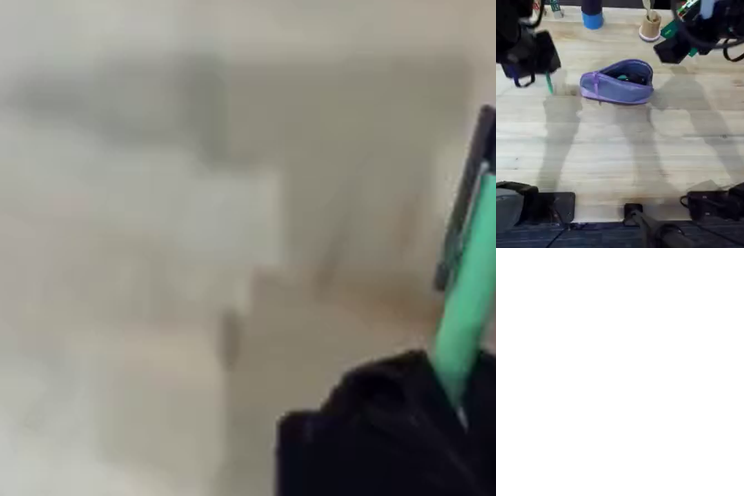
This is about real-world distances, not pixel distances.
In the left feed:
Calculate the distance from the spot at pixel (234, 223) to the spot at pixel (390, 20). Tell me briefly.
Answer: 0.097 m or so.
How far back from the lens is the spot at pixel (18, 54)? Tell me briefly.
Answer: It's about 0.310 m away.
Tell me if the spot at pixel (390, 20) is nearer to the camera than 0.72 m. Answer yes or no.
Answer: Yes
what is distance between the spot at pixel (352, 274) and the spot at pixel (18, 54)
Tell me briefly.
Answer: 0.152 m
the depth at the spot at pixel (352, 274)? Tell me briefly.
Answer: Roughly 0.325 m.
